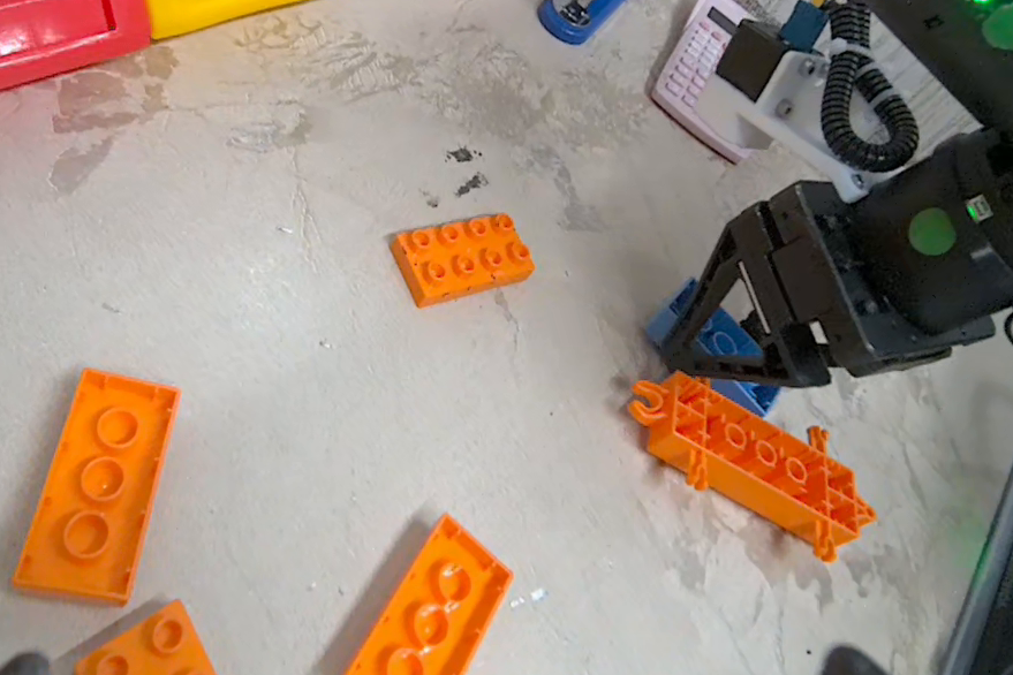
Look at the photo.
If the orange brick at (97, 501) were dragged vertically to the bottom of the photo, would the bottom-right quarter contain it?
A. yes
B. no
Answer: B
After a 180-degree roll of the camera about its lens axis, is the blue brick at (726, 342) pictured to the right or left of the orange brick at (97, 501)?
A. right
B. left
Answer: B
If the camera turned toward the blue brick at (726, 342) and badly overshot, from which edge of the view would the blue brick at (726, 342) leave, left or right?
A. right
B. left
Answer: B
